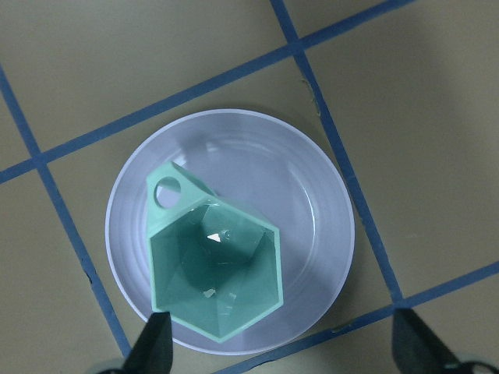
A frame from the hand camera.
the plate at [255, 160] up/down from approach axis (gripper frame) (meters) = up: 0.065
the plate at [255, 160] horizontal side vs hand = left
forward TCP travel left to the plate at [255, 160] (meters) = 0.153
